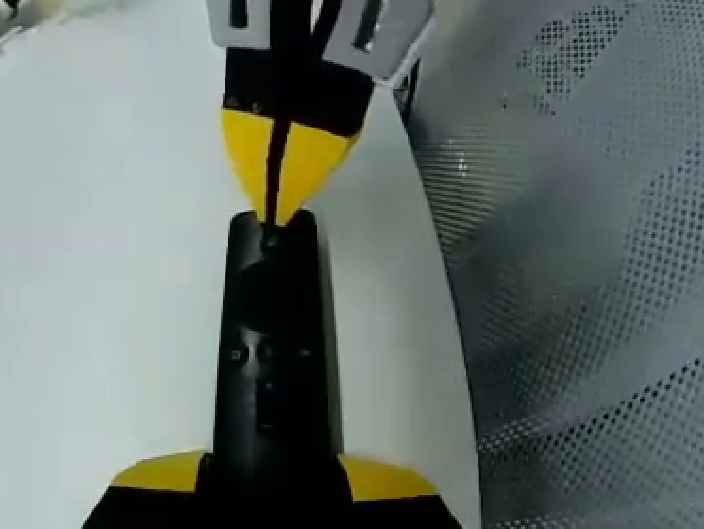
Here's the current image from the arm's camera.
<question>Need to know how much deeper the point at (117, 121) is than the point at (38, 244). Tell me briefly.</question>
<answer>6.0 cm behind.</answer>
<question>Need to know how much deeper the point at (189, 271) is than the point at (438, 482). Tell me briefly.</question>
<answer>3.3 cm behind.</answer>
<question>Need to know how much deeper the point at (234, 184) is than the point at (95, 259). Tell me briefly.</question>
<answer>3.8 cm behind.</answer>
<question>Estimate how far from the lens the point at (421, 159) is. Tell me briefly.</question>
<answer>Roughly 22.2 cm.</answer>
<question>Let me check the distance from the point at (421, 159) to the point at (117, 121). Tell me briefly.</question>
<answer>About 19.3 cm.</answer>
